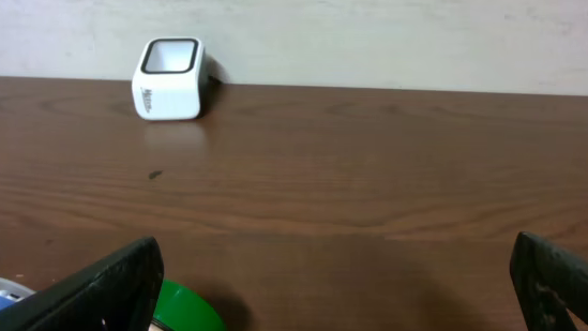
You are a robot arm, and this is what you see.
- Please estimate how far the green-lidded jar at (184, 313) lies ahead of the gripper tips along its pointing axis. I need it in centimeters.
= 6.1
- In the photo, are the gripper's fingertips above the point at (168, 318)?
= yes
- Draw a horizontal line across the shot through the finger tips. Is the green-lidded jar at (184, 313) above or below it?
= below
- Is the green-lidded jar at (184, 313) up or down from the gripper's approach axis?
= down
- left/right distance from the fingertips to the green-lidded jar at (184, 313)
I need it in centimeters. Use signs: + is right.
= -8.0
